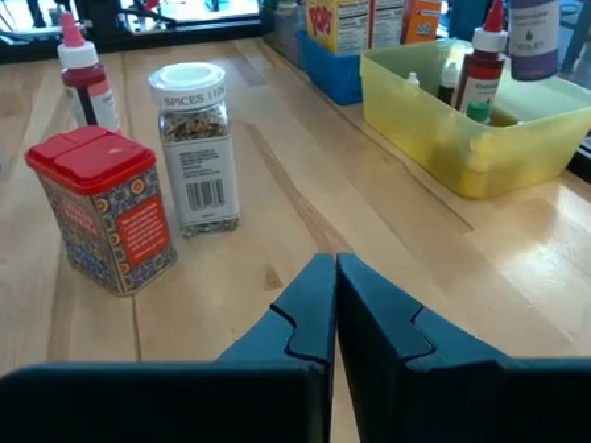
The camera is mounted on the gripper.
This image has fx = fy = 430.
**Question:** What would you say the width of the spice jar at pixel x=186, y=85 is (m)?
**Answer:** About 0.041 meters.

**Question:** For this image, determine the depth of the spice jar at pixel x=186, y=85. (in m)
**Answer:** About 0.241 meters.

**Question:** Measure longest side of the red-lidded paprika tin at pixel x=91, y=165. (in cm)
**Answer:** About 9.8 centimeters.

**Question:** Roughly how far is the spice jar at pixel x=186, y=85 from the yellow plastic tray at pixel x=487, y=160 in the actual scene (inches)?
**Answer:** About 8.4 inches.

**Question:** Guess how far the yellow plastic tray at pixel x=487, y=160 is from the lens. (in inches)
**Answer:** About 12.2 inches.

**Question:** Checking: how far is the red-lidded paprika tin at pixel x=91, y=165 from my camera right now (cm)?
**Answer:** About 22.1 centimeters.

